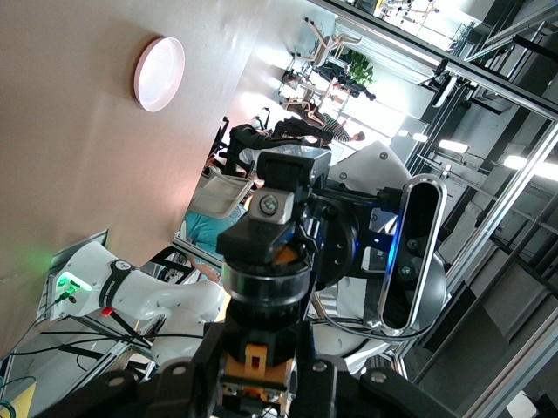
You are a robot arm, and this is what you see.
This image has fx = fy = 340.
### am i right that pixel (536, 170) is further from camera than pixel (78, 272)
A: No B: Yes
B

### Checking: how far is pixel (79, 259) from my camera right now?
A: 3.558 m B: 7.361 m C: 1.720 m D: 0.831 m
D

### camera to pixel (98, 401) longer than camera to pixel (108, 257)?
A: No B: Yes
A

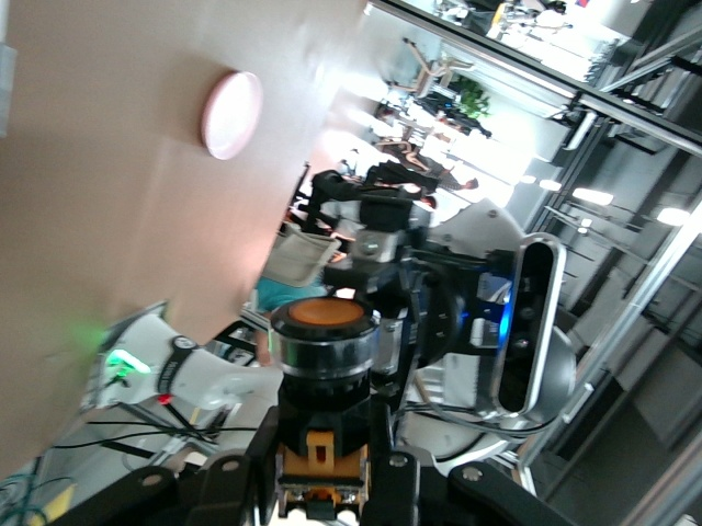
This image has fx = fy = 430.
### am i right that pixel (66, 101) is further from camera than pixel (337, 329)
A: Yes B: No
A

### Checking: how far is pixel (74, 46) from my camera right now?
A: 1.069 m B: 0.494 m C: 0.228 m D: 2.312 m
B

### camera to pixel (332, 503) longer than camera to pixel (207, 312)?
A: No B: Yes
A

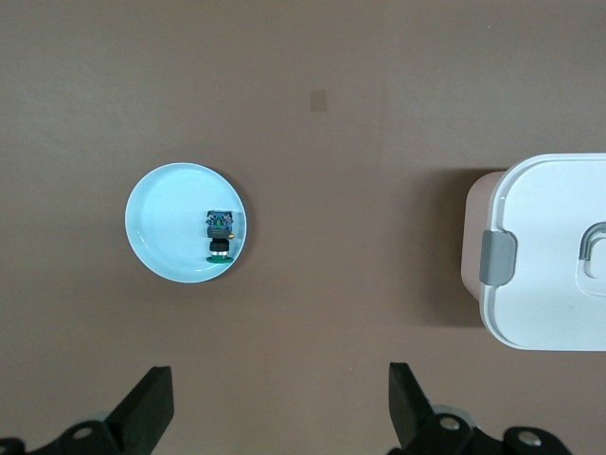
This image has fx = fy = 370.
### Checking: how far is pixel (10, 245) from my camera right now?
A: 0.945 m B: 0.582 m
B

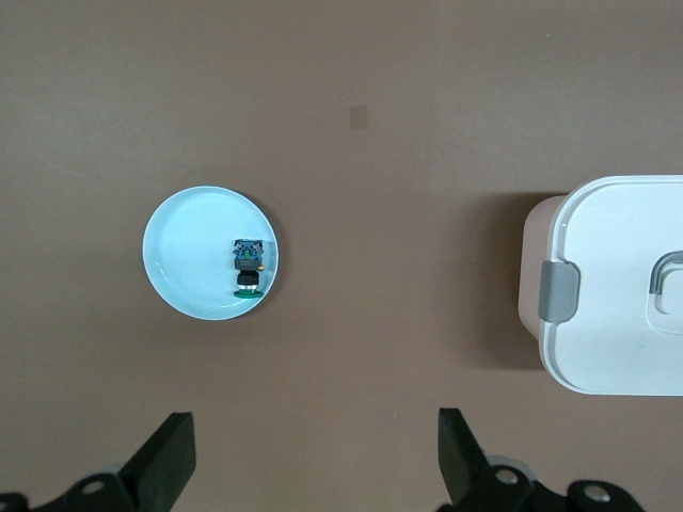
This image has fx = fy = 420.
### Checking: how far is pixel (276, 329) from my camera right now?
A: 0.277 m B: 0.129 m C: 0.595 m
C

